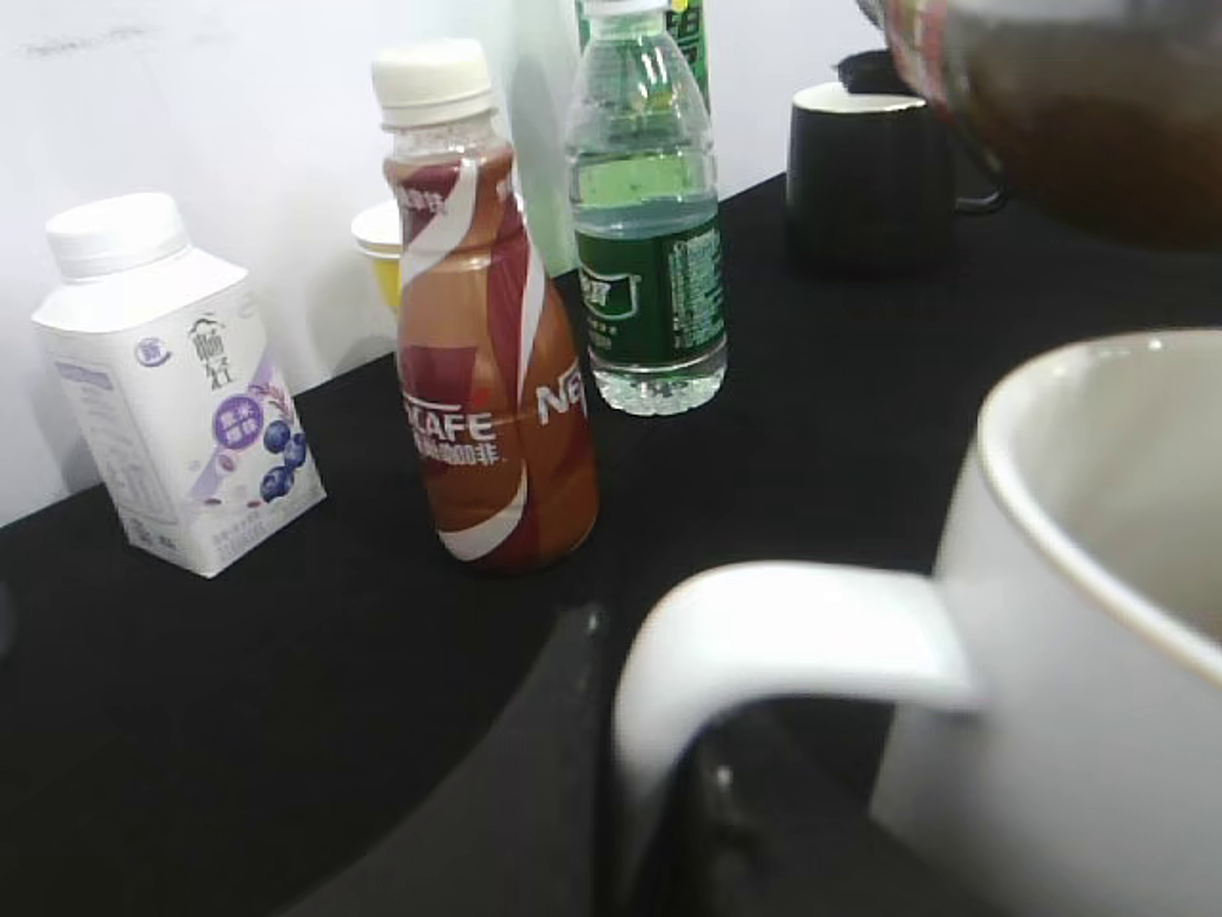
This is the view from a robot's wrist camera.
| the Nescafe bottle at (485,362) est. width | 48 millimetres |
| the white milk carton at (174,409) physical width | 70 millimetres |
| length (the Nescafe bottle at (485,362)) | 156 millimetres |
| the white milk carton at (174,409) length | 126 millimetres |
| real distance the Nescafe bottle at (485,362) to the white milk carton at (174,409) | 111 millimetres |
